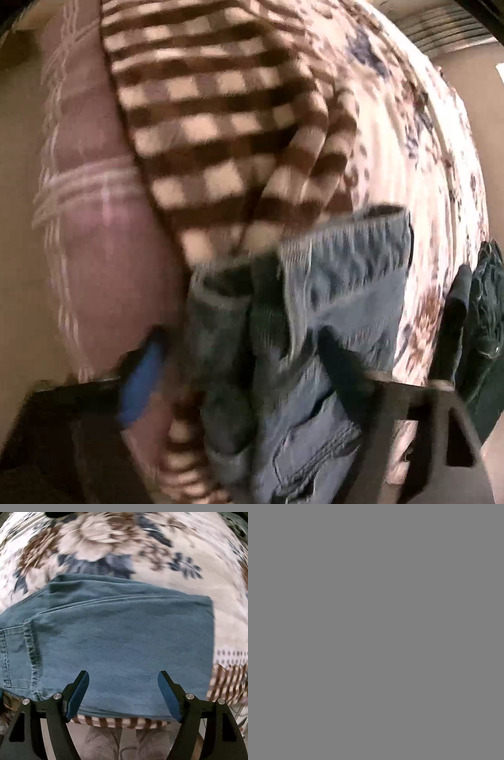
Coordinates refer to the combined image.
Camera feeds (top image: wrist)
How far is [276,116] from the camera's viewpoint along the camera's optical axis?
0.13 m

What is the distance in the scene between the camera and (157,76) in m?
0.09

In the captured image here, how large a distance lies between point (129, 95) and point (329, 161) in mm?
122

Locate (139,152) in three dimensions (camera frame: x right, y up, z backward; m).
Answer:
(-0.052, 0.048, -0.095)

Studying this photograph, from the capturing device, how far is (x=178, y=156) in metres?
0.10

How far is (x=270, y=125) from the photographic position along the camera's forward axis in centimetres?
12.6

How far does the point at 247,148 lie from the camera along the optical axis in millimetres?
119

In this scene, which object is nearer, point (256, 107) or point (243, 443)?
point (243, 443)

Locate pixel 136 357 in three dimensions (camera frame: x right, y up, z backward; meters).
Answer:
(-0.042, -0.039, -0.074)

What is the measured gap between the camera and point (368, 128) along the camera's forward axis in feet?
0.59

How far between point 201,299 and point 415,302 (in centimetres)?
27.6

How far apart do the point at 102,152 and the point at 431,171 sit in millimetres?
418

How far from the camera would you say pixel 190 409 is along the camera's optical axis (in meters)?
0.12

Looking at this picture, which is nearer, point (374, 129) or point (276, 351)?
point (276, 351)

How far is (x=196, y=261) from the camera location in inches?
4.32

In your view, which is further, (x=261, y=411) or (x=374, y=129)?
(x=374, y=129)
